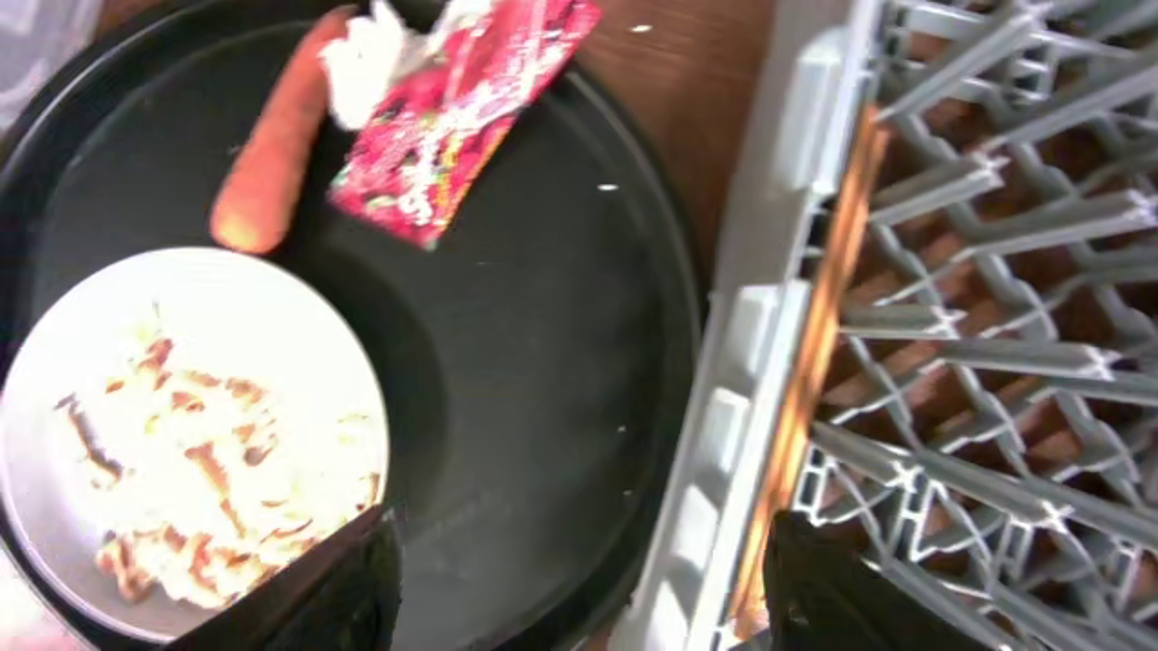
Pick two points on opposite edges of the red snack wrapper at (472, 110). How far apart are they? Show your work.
Actual span: about 4.6 cm
Edges: (419, 71), (505, 134)
Span in the image = sqrt((505 - 419)^2 + (134 - 71)^2) = 107 px
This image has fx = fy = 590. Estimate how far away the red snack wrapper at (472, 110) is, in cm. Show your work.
Distance = focal length * actual span / span in the image = 590 * 4.6 / 107 = 25.4 cm
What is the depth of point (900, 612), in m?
0.062
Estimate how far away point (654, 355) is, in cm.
28.9
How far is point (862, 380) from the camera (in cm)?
27.6
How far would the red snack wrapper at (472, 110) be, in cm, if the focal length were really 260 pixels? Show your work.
Distance = focal length * actual span / span in the image = 260 * 4.6 / 107 = 11.2 cm
